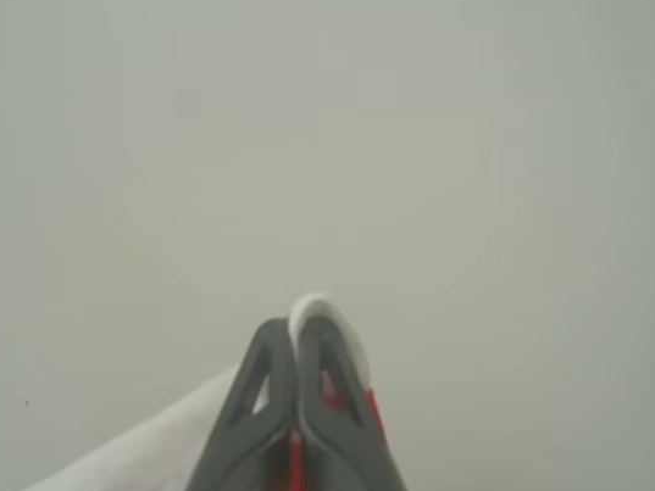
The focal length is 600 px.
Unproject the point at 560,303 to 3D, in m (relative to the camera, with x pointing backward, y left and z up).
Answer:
(-0.413, -0.162, -0.041)

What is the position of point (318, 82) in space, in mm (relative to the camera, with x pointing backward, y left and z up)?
(-421, 6, 109)

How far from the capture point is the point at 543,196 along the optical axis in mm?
408

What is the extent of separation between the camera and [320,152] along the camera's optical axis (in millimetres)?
423

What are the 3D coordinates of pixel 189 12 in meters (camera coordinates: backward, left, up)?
(-0.427, 0.094, 0.158)

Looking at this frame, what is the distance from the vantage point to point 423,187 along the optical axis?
41.7cm

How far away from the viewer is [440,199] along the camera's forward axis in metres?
0.42

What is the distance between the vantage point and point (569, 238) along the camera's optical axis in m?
0.41

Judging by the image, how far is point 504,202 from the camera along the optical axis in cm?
41.1

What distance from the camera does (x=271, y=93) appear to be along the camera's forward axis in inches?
16.74

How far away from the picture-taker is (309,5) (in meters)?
0.42

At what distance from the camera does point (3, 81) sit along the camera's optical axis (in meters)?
0.44
